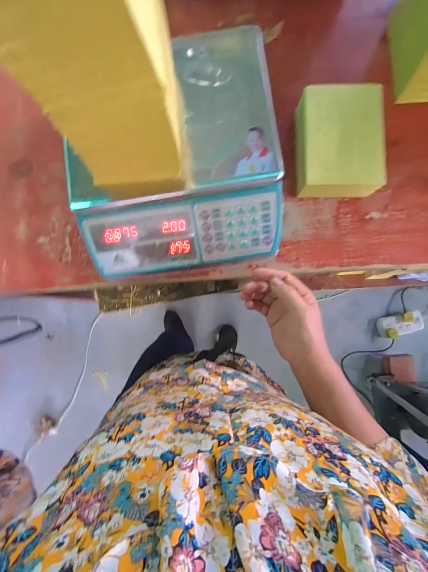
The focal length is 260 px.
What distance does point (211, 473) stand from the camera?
0.587ft

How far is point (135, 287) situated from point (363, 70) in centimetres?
85.8

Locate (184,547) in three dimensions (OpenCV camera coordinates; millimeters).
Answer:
(-15, 133, 133)

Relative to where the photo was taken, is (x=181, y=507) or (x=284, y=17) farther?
(x=284, y=17)

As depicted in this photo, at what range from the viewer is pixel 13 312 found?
1.144 m

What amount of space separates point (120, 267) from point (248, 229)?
8.24 inches

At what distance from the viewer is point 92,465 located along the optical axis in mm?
196

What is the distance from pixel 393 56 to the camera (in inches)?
17.72

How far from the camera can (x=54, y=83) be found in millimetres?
225

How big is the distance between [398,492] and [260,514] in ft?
0.429

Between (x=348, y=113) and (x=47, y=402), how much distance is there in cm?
153.1

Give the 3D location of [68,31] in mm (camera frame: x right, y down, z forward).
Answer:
(-108, -188, 193)

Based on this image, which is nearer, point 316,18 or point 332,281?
point 316,18

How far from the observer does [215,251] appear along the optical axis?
1.334 feet

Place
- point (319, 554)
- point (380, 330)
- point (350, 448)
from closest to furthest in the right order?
point (319, 554), point (350, 448), point (380, 330)

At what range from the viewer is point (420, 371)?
1322mm

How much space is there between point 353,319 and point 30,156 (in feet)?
4.620

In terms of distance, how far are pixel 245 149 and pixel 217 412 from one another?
0.327 metres

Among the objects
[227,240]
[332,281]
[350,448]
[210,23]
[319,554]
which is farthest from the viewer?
[332,281]

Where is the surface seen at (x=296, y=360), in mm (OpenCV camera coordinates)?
(108, 97, 342)

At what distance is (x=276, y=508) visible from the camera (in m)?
0.159

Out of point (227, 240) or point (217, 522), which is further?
point (227, 240)

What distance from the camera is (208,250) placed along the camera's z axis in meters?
0.405
